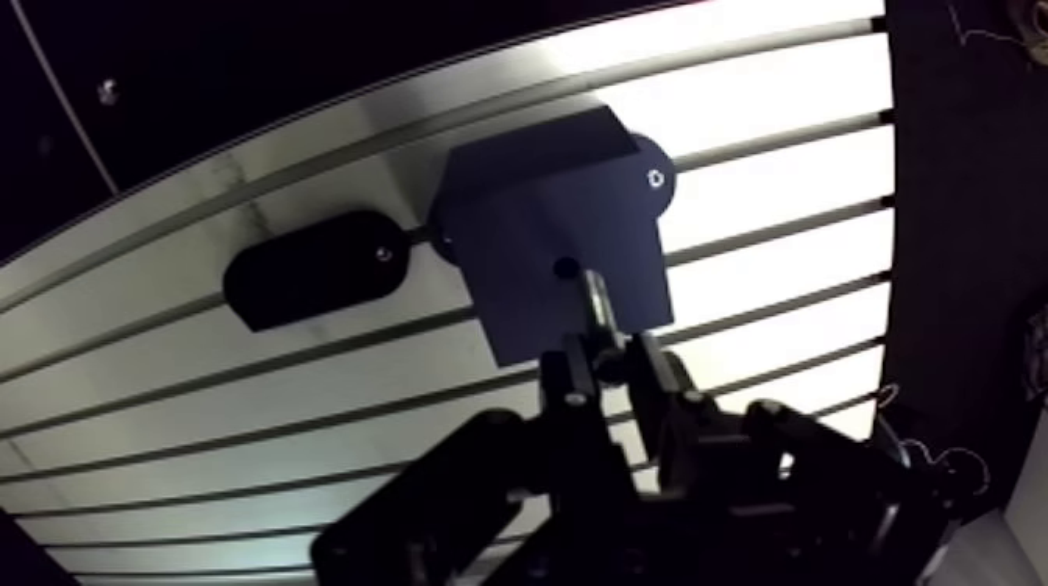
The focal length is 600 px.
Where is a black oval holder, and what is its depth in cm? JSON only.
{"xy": [312, 268], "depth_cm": 28.4}
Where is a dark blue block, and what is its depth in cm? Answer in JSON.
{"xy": [546, 234], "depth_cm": 21.3}
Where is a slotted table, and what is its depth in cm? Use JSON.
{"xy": [778, 203], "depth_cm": 28.0}
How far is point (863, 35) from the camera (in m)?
0.23
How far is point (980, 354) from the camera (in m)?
1.58
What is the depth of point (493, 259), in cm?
21.8
